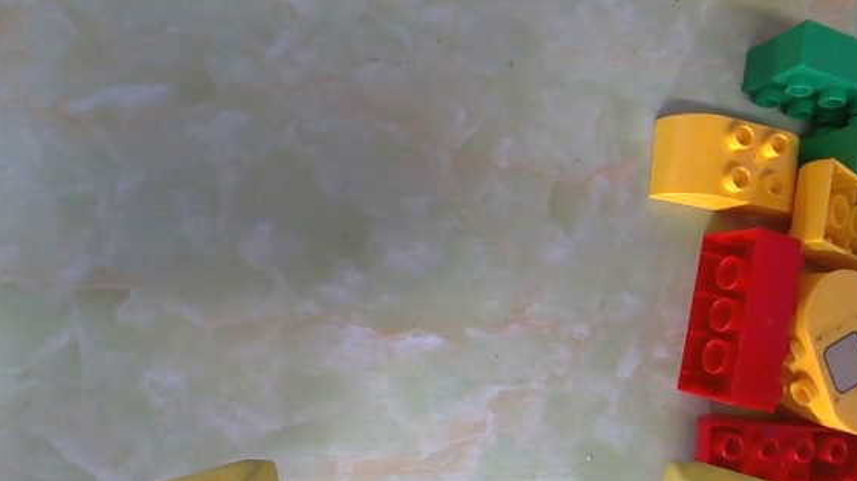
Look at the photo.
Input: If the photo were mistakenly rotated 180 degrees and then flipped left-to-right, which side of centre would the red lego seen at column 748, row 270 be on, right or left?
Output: right
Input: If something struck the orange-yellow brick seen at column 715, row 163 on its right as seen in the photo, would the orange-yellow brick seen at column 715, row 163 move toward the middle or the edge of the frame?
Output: the middle
